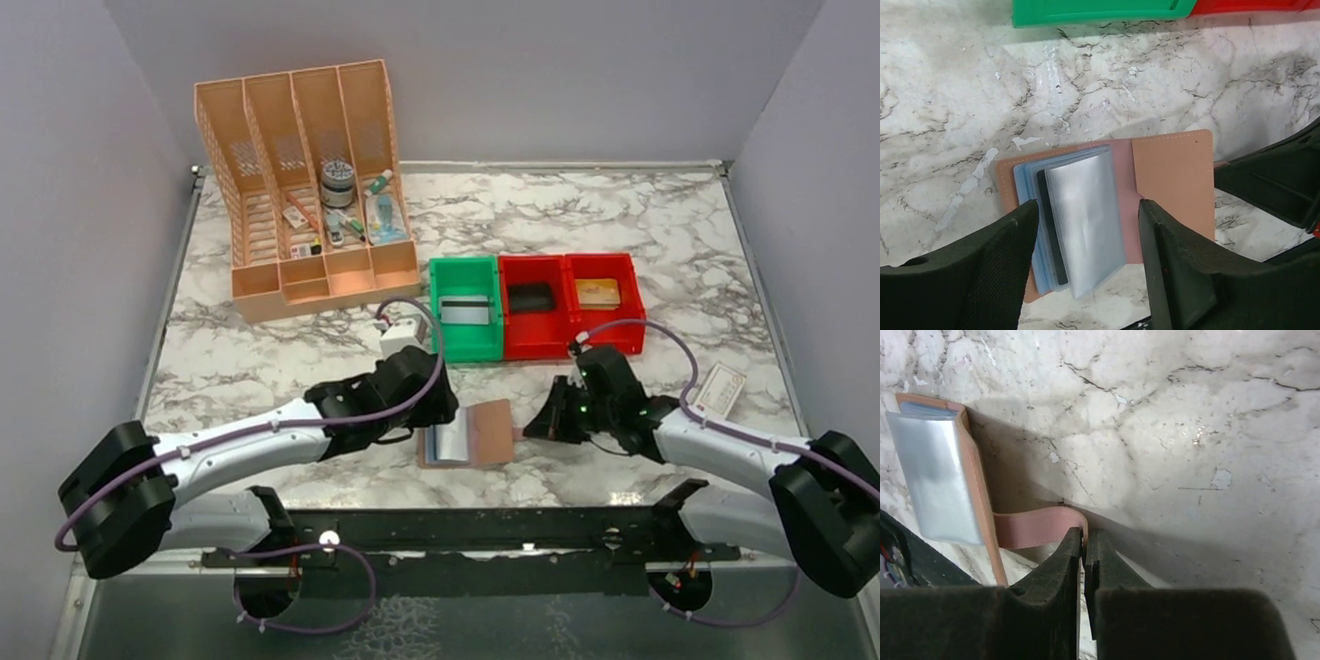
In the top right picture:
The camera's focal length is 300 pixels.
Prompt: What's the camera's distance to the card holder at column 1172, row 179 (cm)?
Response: 22.1 centimeters

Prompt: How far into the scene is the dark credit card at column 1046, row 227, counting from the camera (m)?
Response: 0.191 meters

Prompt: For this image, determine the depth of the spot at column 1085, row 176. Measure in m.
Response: 0.199 meters

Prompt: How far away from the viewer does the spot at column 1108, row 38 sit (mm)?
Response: 216 millimeters

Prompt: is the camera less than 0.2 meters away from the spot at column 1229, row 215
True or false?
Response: False

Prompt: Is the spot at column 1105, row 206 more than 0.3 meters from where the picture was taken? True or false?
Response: False

